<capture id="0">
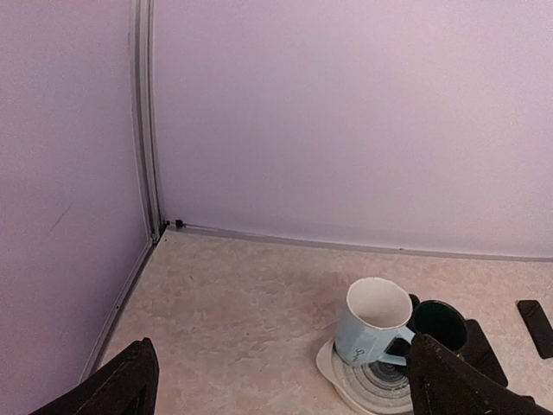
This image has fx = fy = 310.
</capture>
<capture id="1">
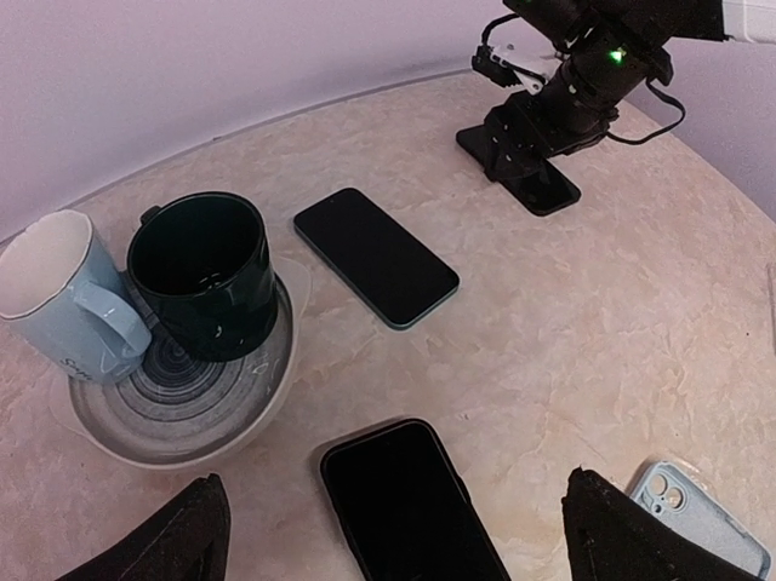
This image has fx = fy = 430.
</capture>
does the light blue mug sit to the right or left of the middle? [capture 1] left
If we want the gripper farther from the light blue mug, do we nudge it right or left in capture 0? left
